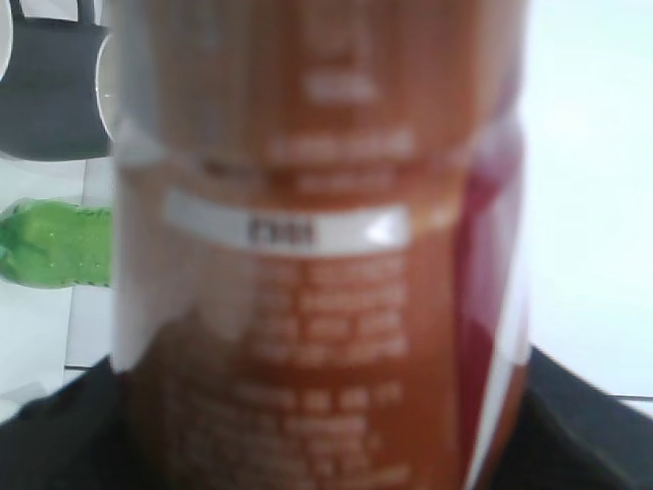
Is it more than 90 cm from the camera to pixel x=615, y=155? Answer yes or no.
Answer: No
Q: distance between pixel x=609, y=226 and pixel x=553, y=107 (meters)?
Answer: Approx. 0.127 m
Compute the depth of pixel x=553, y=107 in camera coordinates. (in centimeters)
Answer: Approx. 47.9 cm
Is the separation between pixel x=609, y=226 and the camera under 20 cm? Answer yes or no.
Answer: No
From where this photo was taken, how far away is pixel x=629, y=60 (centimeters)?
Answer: Approx. 47.6 cm
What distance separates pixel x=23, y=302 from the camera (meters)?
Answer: Approx. 0.343 m
